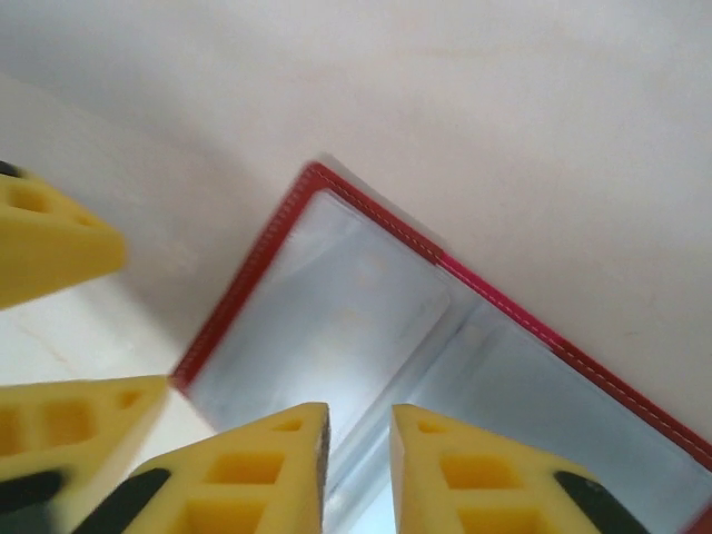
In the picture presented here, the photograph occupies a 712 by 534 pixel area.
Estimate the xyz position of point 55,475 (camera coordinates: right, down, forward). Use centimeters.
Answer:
(-5.7, 4.0, 8.2)

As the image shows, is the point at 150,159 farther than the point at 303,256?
Yes

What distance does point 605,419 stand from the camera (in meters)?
0.122

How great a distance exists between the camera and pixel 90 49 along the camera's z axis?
0.709 feet

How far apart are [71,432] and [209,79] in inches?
5.74

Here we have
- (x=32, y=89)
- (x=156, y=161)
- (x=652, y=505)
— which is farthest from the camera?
(x=32, y=89)

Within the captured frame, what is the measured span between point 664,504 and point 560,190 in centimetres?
9.0

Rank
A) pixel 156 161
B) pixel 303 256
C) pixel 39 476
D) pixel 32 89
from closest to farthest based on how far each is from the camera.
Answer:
pixel 39 476
pixel 303 256
pixel 156 161
pixel 32 89

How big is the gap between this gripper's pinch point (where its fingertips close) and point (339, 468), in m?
0.062

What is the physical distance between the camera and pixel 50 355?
0.691 ft

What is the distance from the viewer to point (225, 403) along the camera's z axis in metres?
0.166

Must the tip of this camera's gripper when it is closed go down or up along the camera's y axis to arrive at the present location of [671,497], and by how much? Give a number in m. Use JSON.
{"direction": "down", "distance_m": 0.028}

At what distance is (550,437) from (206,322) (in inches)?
5.09

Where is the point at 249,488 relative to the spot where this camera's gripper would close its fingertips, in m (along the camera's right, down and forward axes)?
(-0.016, -0.003, -0.034)

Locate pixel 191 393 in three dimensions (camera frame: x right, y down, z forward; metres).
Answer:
(-0.065, 0.050, 0.174)

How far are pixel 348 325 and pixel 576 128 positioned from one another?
0.095 meters

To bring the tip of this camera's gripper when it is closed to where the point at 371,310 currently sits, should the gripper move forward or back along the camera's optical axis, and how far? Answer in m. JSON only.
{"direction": "forward", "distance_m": 0.056}

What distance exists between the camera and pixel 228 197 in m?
0.177

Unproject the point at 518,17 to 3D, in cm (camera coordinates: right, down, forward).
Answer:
(5.3, -8.0, 13.9)

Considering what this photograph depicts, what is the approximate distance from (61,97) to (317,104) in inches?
5.89

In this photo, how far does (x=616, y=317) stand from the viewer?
12.3 centimetres

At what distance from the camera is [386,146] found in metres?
0.153

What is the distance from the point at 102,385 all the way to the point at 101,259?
0.187 feet

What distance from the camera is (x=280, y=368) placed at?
0.158m

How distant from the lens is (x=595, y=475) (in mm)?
122

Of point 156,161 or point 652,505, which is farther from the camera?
point 156,161

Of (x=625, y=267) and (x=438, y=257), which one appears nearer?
(x=625, y=267)
